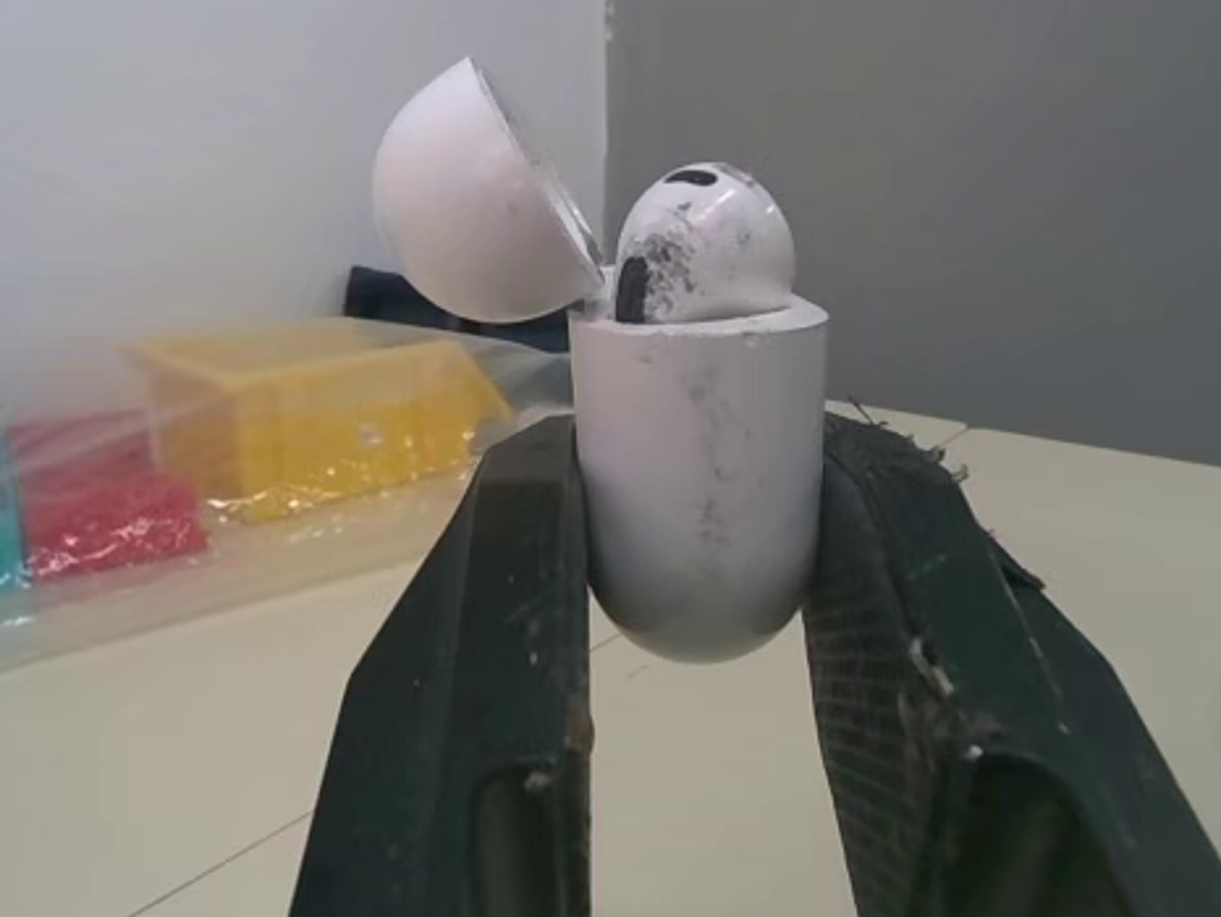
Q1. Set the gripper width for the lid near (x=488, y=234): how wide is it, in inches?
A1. 0.6 in wide.

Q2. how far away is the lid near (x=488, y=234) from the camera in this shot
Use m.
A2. The lid near (x=488, y=234) sits about 0.080 m away.

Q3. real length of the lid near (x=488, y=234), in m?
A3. It measures roughly 0.020 m.

